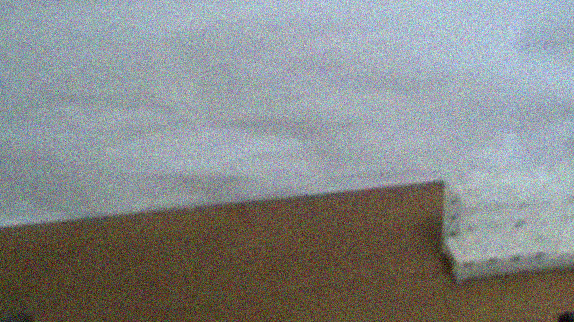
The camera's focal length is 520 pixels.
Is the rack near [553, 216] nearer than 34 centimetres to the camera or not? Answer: no
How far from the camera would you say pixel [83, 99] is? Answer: about 60.0 centimetres
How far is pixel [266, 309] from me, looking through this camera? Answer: about 48.4 centimetres
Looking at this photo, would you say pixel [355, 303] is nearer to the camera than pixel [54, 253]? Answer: yes
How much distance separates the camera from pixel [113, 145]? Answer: about 62.7 centimetres
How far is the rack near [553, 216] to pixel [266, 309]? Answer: about 27.4 centimetres
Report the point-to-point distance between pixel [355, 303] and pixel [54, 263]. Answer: about 34.2 centimetres
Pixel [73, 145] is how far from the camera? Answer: about 62.6 centimetres
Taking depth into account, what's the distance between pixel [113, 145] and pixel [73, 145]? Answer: about 4.8 centimetres
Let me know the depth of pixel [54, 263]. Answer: about 58.7 centimetres
